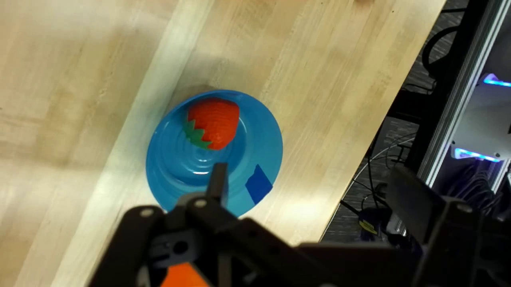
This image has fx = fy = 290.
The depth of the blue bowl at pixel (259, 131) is 0.287 m.
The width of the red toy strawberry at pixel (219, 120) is 0.042 m.
